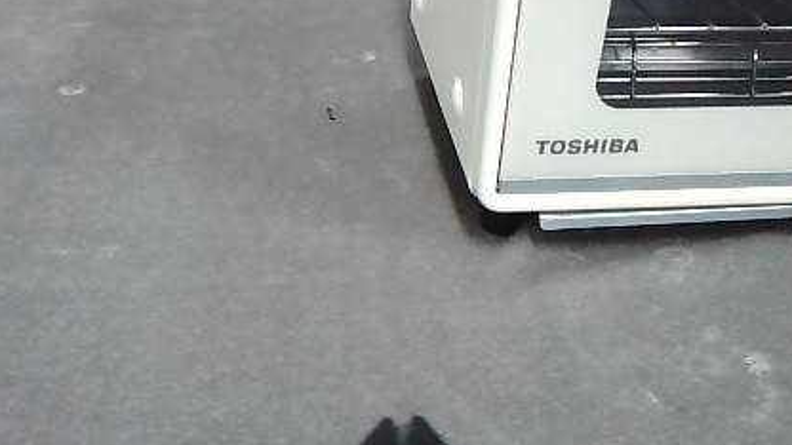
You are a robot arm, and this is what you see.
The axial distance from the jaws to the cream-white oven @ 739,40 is 222 millimetres.
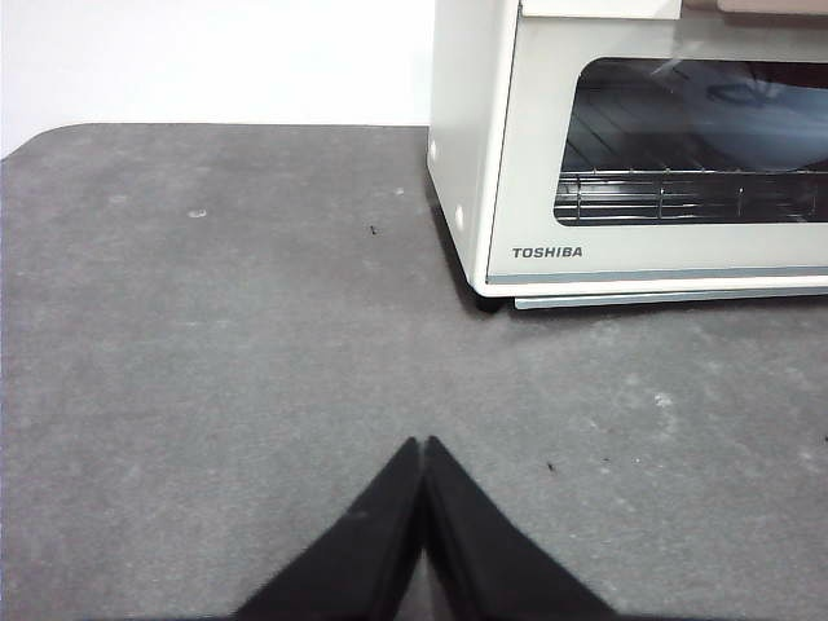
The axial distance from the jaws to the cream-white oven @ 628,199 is 223 millimetres.
